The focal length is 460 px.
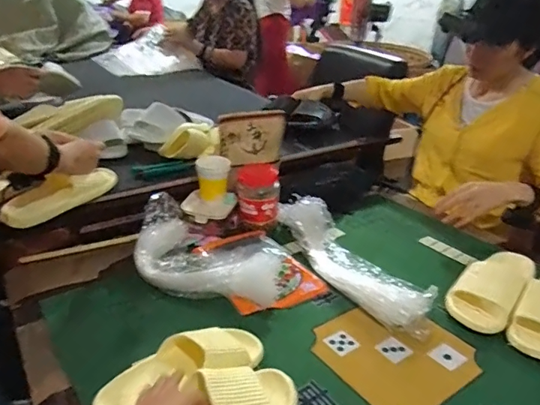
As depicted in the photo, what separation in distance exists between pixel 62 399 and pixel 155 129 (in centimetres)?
73.3

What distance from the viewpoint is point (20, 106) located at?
3.905 feet

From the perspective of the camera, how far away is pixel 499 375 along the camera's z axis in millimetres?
681

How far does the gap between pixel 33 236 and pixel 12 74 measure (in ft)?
1.56

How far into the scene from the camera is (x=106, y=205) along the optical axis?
0.96 m

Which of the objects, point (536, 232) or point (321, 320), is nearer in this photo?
point (321, 320)

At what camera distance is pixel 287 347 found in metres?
0.72

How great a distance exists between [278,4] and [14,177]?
2248 millimetres

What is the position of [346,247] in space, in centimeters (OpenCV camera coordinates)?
(15.9, 9.4, 96.1)

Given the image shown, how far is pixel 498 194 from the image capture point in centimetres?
95.8

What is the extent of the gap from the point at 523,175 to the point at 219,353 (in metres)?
0.86

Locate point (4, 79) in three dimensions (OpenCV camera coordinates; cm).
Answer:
(-64.0, -29.8, 111.3)

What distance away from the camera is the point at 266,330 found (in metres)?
0.77

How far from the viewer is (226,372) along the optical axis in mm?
600

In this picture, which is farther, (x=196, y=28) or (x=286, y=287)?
(x=196, y=28)

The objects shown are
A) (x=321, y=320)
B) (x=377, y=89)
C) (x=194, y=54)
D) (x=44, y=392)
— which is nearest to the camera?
(x=44, y=392)

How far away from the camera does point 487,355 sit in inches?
28.43

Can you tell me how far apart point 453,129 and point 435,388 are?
0.77 meters

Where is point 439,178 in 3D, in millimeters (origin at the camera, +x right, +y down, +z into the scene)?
(445, -62, 1223)

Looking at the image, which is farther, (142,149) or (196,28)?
(196,28)

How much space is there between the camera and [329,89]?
1.35 meters

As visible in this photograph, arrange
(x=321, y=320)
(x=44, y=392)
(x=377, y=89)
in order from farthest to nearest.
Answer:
(x=377, y=89)
(x=321, y=320)
(x=44, y=392)

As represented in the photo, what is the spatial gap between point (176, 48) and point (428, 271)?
1.58 meters
